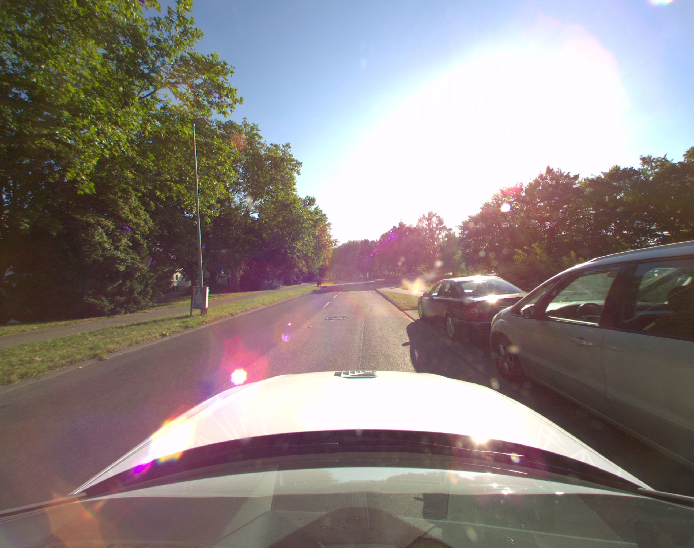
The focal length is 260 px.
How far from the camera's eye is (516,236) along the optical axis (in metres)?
26.4

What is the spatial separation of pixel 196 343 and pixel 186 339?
1037 millimetres

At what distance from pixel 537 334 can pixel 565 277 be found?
70cm

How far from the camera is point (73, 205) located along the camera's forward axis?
1297 centimetres

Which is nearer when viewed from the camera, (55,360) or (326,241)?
(55,360)

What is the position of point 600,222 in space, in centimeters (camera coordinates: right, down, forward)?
(2223, -444, 2321)

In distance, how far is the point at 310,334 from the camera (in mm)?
7201

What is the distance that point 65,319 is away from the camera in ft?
39.2

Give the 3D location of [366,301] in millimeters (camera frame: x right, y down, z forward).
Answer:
(948, 1791, 16364)

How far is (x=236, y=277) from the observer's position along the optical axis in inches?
1133

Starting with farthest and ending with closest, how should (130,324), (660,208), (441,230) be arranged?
(441,230)
(660,208)
(130,324)

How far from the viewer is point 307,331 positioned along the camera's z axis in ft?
24.4

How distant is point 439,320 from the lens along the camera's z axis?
822 centimetres

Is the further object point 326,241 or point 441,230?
point 441,230

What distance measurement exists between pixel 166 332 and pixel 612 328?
9662mm

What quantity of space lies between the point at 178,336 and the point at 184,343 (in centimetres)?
178

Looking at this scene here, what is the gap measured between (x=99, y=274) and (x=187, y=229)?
8444 millimetres

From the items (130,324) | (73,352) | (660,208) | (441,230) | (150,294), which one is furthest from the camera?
(441,230)

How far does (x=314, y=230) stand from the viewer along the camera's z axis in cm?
3328

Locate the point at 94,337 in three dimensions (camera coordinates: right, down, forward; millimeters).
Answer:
(-7009, 1742, 7059)

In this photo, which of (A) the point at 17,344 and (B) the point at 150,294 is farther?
(B) the point at 150,294

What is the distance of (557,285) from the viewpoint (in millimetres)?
2823

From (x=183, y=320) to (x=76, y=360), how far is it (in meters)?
4.68
